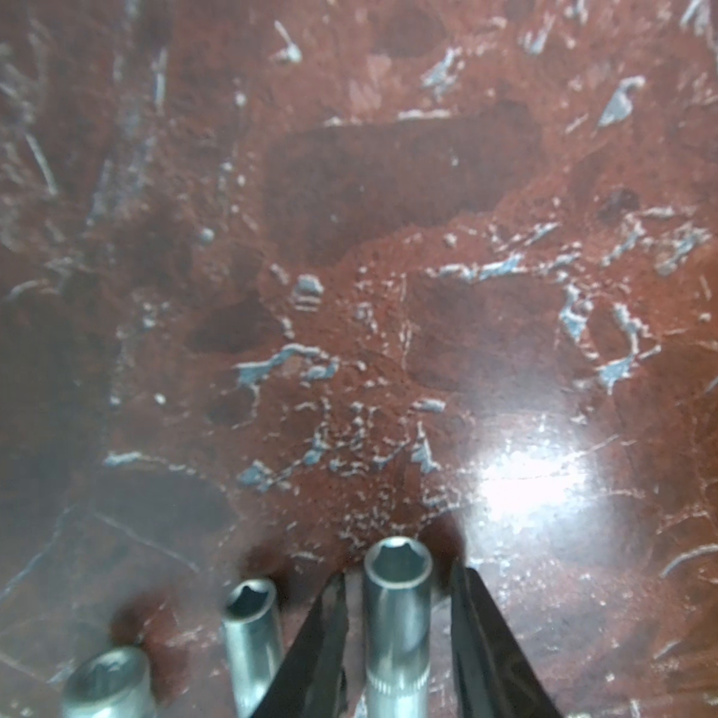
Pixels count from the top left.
| finger alignment to the long socket at (396, 564) (m; use signs: + is left and up) | (0.001, 0.009) |
